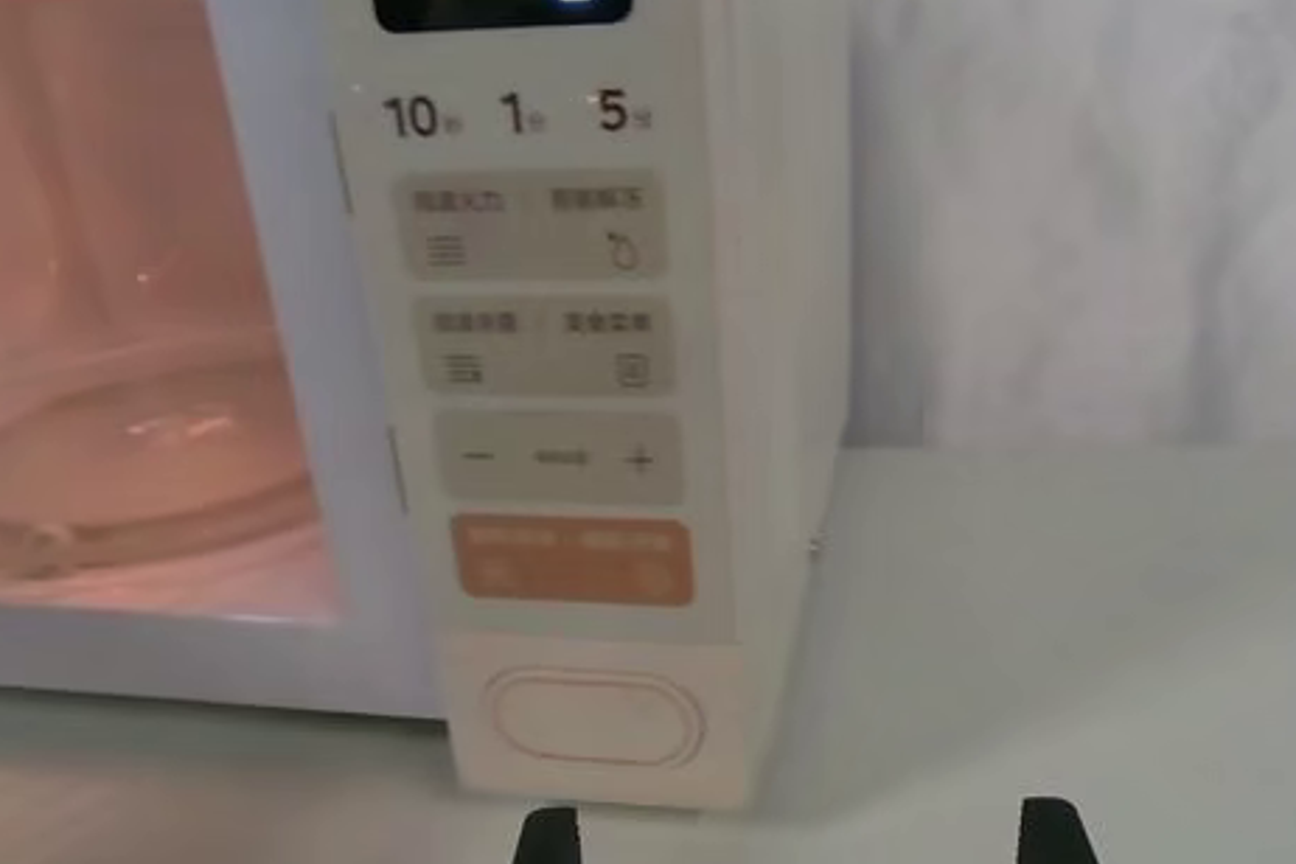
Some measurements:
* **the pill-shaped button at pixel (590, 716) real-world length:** 0.057 metres
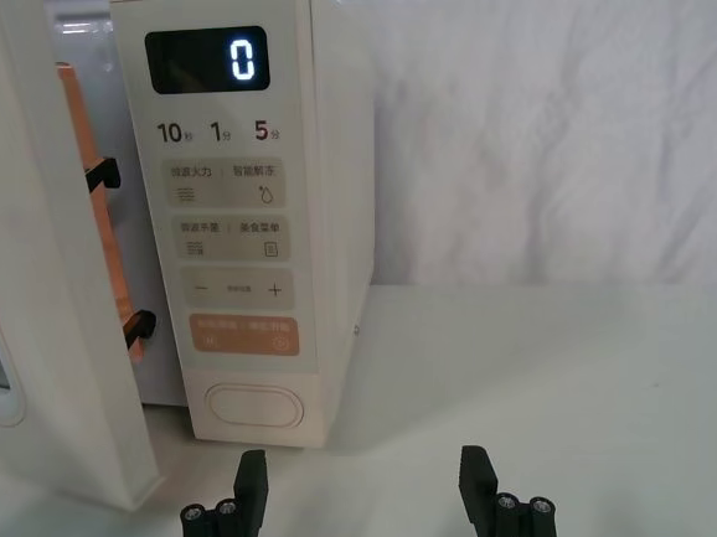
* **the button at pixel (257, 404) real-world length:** 0.055 metres
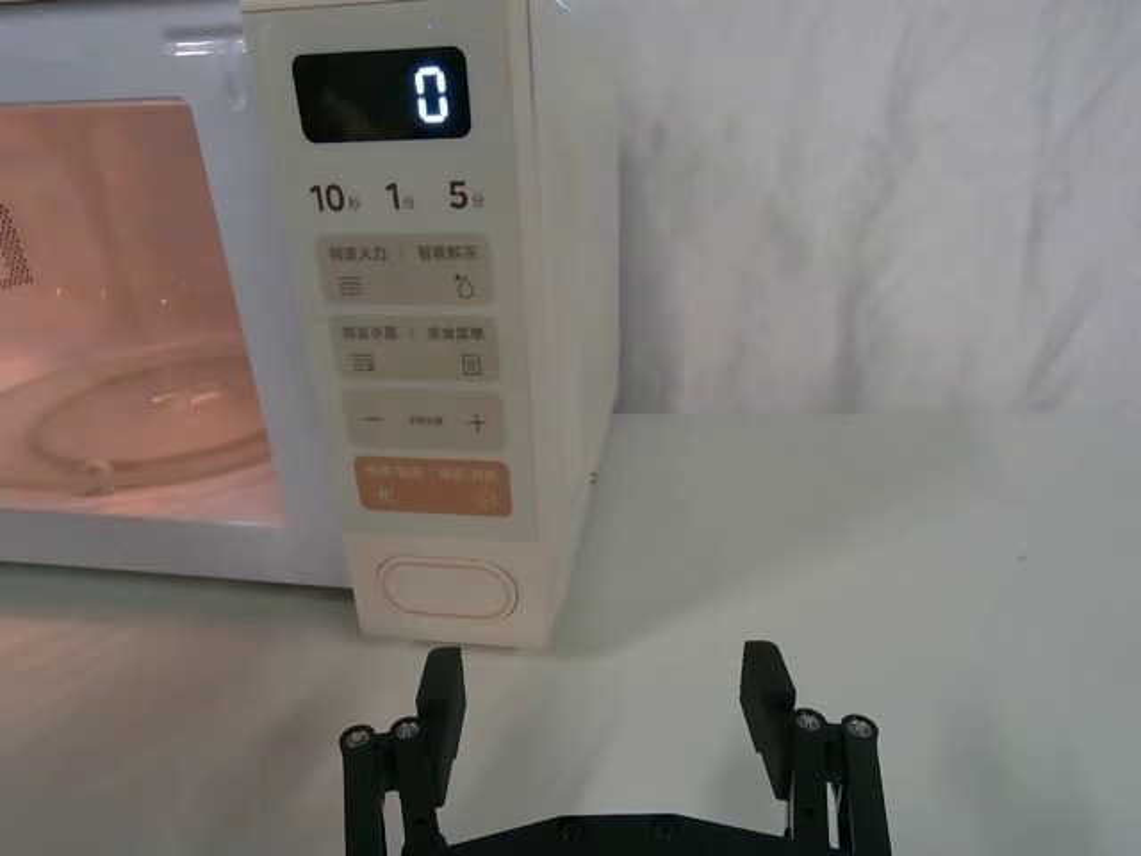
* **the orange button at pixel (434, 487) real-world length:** 0.058 metres
